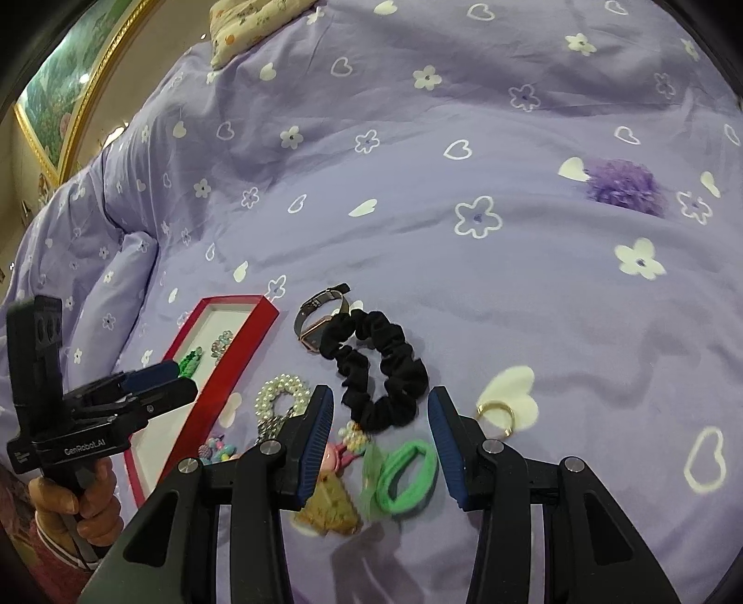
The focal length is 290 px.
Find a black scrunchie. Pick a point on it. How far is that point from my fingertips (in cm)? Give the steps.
Where the fingertips would meet: at (380, 396), depth ≈ 12.9 cm
Black scrunchie: at (406, 382), depth ≈ 16.1 cm
Forward = object depth − fingertip depth = 16.1 − 12.9 = 3.2 cm
Right of the fingertips ≈ 1.6 cm
Down from the fingertips ≈ 0.1 cm
Total distance = √(forward² + right² + down²) = √(3.2² + 1.6² + 0.1²) = 3.6 cm
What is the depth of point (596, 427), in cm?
10.8
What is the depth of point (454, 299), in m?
0.198
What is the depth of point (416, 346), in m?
0.193
